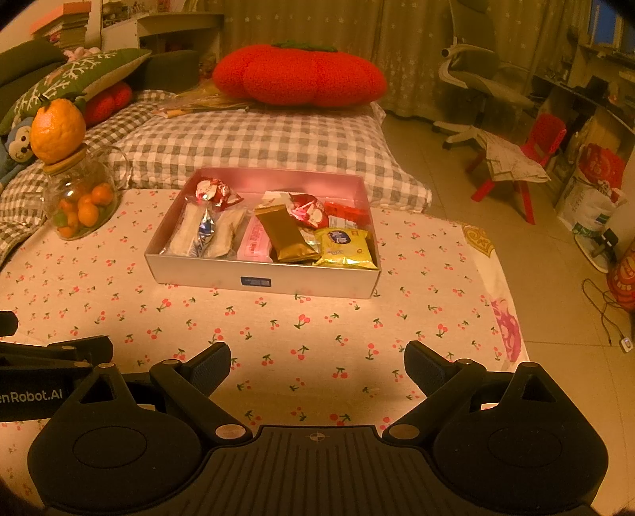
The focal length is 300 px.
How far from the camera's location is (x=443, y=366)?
9.4cm

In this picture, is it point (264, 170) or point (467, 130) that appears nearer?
point (264, 170)

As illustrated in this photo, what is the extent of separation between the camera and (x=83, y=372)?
0.295 feet

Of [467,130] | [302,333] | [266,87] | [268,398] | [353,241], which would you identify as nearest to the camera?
[268,398]

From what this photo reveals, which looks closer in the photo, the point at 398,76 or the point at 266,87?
the point at 266,87

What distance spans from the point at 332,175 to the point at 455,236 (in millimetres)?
216

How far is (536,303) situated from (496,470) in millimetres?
1026

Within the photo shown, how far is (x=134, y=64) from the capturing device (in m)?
0.57

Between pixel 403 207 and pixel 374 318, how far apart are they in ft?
0.78

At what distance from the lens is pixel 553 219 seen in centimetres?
121.9

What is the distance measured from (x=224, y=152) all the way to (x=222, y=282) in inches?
9.81

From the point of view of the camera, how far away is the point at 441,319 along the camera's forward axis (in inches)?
12.56

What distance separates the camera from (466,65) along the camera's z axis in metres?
1.31

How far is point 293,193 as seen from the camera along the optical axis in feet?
1.44

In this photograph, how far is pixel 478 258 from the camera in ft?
1.34

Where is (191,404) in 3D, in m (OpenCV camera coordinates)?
(-0.032, 0.033, 0.065)

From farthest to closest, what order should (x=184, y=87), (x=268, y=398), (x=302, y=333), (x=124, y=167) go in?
(x=184, y=87)
(x=124, y=167)
(x=302, y=333)
(x=268, y=398)

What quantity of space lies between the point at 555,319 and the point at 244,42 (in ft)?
7.59

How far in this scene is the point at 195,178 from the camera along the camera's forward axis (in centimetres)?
40.9

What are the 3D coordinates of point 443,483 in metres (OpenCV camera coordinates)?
(0.022, 0.038, 0.040)

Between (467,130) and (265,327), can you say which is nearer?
(265,327)

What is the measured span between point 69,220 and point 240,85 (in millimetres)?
398

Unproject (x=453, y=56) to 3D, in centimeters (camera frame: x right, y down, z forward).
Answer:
(78.2, -126.3, 124.8)
